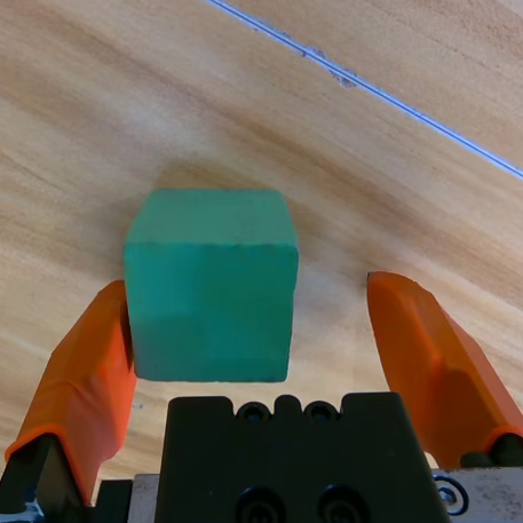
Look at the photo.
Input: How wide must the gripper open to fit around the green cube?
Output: approximately 4.0 centimetres
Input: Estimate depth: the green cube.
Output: approximately 10.6 centimetres
